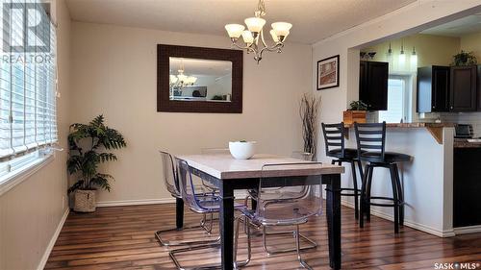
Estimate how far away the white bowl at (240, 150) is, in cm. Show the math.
Edges: (228, 149), (254, 149)
Real span: about 21.7 cm
Apparent span = 254 - 228 = 26 px
Focal length: about 380 px
Distance = focal length * real span / apparent span = 380 * 21.7 / 26 = 317.2 cm
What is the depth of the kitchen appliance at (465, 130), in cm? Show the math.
Edges: (455, 131), (473, 131)
Real span: about 28.5 cm
Apparent span = 473 - 455 = 18 px
Distance = focal length * real span / apparent span = 380 * 28.5 / 18 = 601.7 cm
